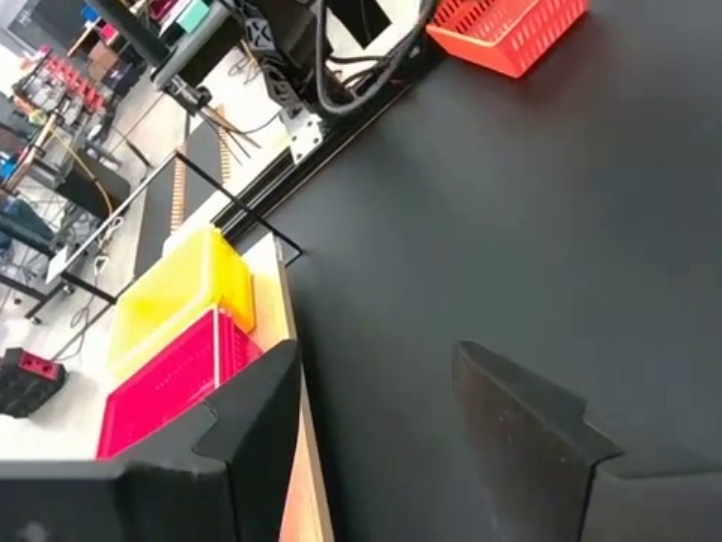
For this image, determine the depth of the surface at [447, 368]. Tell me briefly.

Somewhere near 0.363 metres.

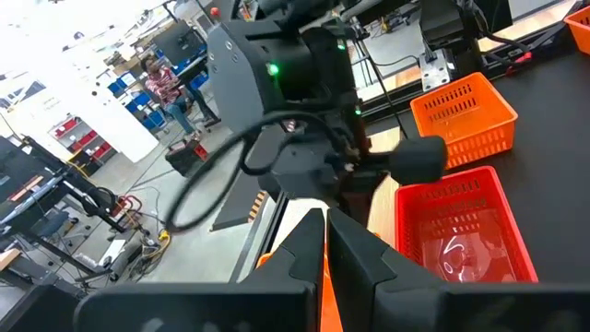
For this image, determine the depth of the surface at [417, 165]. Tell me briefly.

Somewhere near 0.235 metres.

